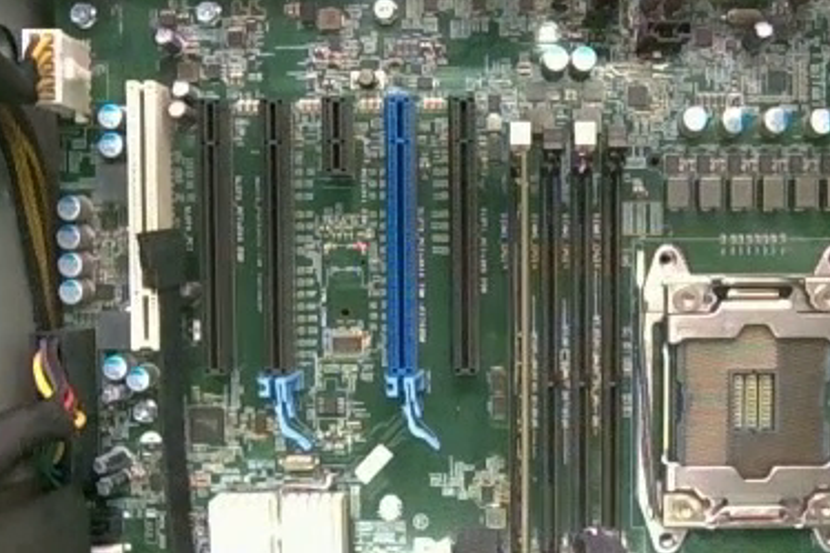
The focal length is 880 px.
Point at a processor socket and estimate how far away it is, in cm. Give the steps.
Position in the image: (757, 400)
Endpoints: (752, 276), (752, 527)
Apparent span = 527 - 276 = 251 px
Real span ~ 8.3 cm
Depth = focal length * real span / apparent span = 880 * 8.3 / 251 = 29.1 cm
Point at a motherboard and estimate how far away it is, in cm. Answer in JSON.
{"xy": [340, 78], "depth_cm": 28.9}
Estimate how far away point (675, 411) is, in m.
0.29
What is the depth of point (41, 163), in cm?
27.5
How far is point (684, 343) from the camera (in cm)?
28.8
